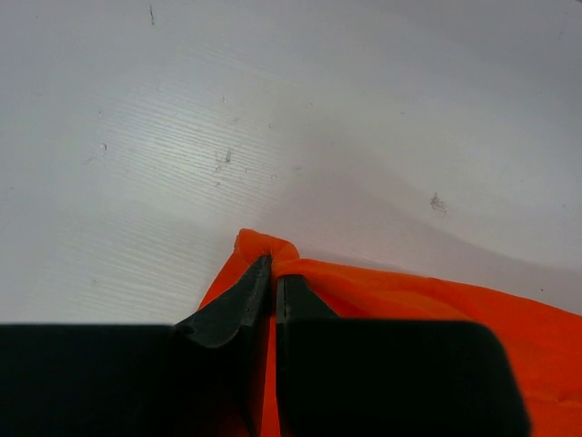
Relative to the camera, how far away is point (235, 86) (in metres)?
0.298

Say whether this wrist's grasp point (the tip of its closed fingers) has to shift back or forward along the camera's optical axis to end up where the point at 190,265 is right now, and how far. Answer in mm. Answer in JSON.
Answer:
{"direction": "forward", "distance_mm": 133}

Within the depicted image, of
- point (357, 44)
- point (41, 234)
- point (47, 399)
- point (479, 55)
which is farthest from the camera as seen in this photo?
point (479, 55)

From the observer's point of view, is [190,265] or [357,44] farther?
[357,44]

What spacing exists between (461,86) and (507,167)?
9.0 cm

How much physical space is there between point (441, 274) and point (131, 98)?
1.001 ft

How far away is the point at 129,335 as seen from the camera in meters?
0.034

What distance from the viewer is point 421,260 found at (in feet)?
1.047

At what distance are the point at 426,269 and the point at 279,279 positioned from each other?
242 mm

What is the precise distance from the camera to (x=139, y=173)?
0.280 meters

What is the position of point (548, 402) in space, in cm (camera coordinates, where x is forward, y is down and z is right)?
(26.0, 13.2, 19.3)

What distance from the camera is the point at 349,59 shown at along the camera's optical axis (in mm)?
319

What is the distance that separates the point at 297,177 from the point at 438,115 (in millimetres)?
150

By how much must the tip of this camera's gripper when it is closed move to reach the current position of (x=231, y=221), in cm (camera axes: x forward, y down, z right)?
(14.1, -1.9, -4.0)

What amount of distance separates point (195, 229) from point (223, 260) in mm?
33

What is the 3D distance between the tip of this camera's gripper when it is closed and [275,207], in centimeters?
15.2

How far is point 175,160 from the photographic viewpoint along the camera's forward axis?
28.5 cm

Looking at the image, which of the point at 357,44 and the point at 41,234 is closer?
the point at 41,234

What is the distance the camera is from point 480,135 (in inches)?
13.34

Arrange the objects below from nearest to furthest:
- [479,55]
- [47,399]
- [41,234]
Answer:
[47,399] < [41,234] < [479,55]

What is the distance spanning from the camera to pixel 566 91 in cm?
36.0

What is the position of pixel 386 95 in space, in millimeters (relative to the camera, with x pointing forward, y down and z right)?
(323, -118, 90)

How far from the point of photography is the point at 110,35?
282mm

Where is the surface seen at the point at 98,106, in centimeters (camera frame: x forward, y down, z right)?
(27.7, -9.3, -14.9)

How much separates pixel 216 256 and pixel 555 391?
0.273 m

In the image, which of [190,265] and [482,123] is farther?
[482,123]

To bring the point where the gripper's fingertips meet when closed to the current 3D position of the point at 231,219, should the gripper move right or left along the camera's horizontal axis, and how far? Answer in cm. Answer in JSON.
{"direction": "left", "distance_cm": 4.0}
